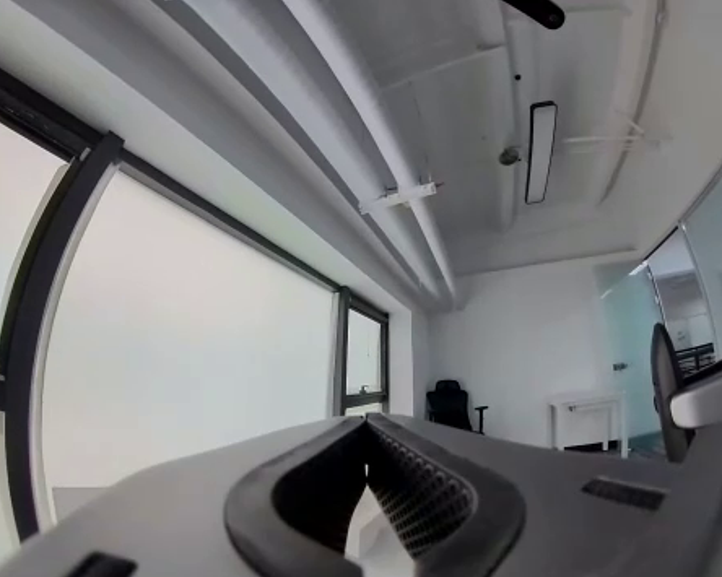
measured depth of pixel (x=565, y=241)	285 cm.
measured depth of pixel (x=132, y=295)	69 cm.
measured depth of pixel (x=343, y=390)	167 cm.
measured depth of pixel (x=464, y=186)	276 cm.
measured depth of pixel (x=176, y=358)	81 cm.
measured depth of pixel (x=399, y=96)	178 cm.
